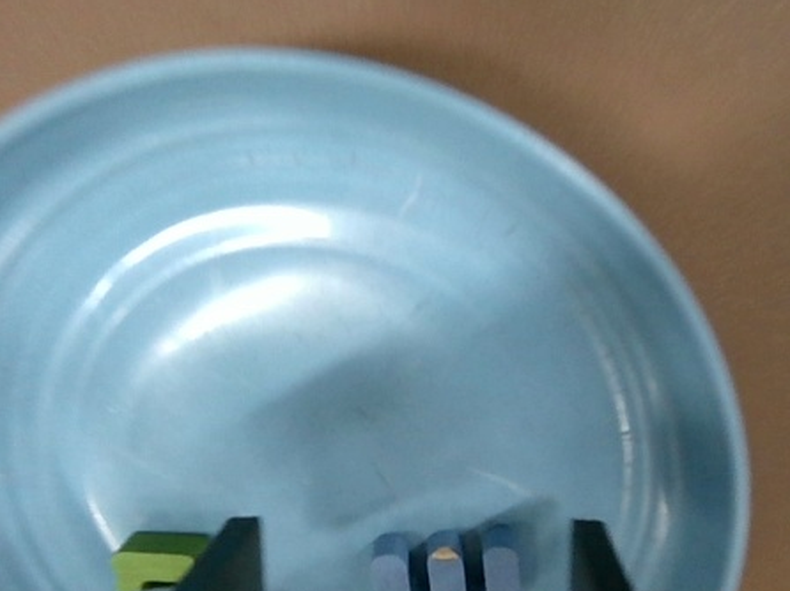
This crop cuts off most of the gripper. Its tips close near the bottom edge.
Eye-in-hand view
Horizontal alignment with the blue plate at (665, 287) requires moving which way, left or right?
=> right
